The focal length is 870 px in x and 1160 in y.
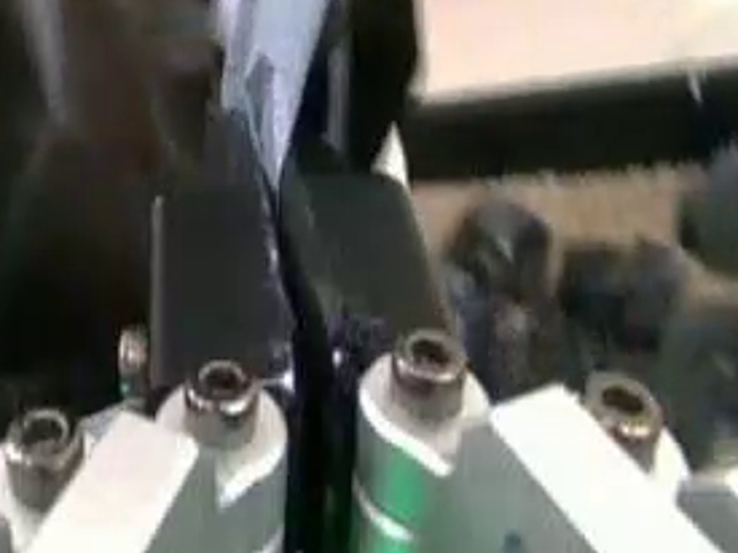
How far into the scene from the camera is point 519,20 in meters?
0.531

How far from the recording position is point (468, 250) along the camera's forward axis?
561 millimetres

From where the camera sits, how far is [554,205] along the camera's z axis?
1.861 feet

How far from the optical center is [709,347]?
0.493 meters

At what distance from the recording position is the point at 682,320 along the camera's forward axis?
503 mm

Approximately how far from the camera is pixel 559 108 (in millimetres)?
556

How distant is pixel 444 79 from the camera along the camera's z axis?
1.837 ft

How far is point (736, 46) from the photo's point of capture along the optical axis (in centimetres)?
52.7

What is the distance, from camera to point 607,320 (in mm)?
508
